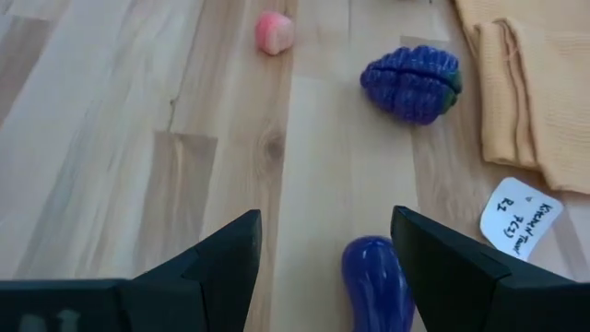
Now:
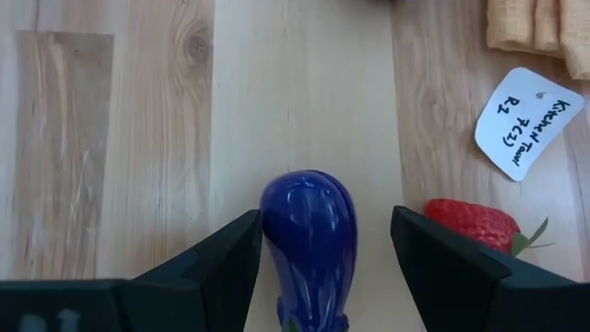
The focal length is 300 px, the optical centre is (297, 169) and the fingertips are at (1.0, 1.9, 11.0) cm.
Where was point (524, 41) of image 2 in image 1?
[510, 158]
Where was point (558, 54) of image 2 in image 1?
[537, 170]
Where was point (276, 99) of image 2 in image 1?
[328, 188]
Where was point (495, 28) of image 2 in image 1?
[488, 148]
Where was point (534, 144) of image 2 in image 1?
[529, 237]
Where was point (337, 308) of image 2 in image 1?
out of view
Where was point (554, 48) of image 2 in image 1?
[533, 165]
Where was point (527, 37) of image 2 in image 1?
[512, 156]
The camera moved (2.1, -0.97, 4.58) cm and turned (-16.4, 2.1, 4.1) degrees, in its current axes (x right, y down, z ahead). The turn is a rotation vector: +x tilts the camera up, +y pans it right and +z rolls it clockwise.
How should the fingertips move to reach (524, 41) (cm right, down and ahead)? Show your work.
Same point in image 1: (510, 158)
Lens distortion: small
With the camera's turn undone = (510, 158) rotated by (16.4, -2.1, -4.1) degrees = (502, 54)
Disparity in x = 502 - 524 = -22 px
Pixels from centre = 502 - 297 = 205 px
Depth = (focal length * move right - pixels from centre * move ahead) / disparity = (300 * 2.1 - 205 * 4.58) / (-22) = (630 - 938.9) / (-22) = -308.9 / (-22) = 14.0 cm
Right of the camera ≈ 10.7 cm
Down from the camera ≈ -6.1 cm
From the fingertips = (right, down, depth) - fingertips = (10.7, -6.1, 14.0) - (1.0, 1.9, 11.0) = (9.7, -8.0, 3.0) cm
Between the fingers? no
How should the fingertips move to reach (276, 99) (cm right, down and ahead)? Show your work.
Same point in image 1: (328, 188)
Lens distortion: small
With the camera's turn undone = (328, 188) rotated by (16.4, -2.1, -4.1) degrees = (316, 99)
Disparity in x = 316 - 276 = 40 px
Pixels from centre = 316 - 297 = 19 px
Depth = (focal length * move right - pixels from centre * move ahead) / disparity = (300 * 2.1 - 19 * 4.58) / 40 = (630 - 87.02) / 40 = 542.98 / 40 = 13.6 cm
Right of the camera = (x - centre x) * depth / focal length = (276 - 297) * 13.6 / 300 = -1.0 cm
Down from the camera = (y - centre y) * depth / focal length = (99 - 169) * 13.6 / 300 = -3.2 cm
From the fingertips = (right, down, depth) - fingertips = (-1.0, -3.2, 13.6) - (1.0, 1.9, 11.0) = (-2.0, -5.1, 2.6) cm
Between the fingers? no
